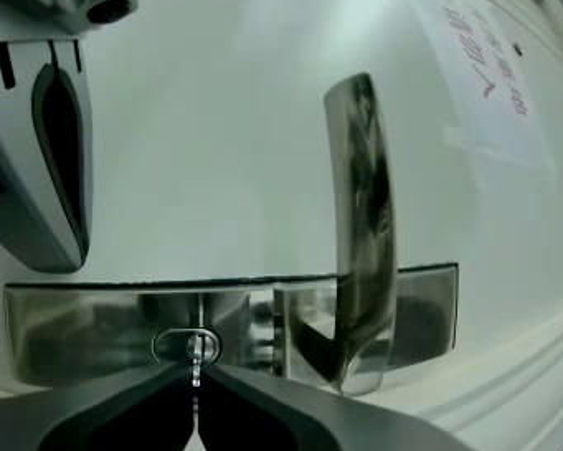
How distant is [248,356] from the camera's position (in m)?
0.127

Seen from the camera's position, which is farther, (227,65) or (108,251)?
(227,65)

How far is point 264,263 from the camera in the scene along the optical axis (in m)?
0.150

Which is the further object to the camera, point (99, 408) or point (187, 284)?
point (187, 284)

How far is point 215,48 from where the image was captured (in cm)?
15.9

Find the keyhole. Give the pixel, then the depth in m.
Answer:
[187,346], 0.119 m

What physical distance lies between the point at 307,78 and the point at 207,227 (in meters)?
0.132

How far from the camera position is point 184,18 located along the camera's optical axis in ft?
0.511

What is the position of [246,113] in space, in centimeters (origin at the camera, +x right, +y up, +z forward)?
(-2.0, 7.5, 15.9)

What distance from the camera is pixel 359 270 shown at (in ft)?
0.317

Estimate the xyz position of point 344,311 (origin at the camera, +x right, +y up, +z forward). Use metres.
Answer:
(0.026, -0.034, 0.100)

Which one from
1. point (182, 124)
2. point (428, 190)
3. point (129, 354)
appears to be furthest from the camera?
point (428, 190)

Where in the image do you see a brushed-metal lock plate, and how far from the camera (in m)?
(80, 329), 0.104 m

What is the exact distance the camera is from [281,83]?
0.170 metres

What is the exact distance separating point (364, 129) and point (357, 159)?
0.012 meters

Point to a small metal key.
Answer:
(197,392)

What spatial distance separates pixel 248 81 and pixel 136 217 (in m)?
0.120

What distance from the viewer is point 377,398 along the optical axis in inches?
6.04

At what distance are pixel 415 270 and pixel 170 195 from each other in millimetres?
177

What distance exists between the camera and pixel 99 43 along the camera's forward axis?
0.134 meters
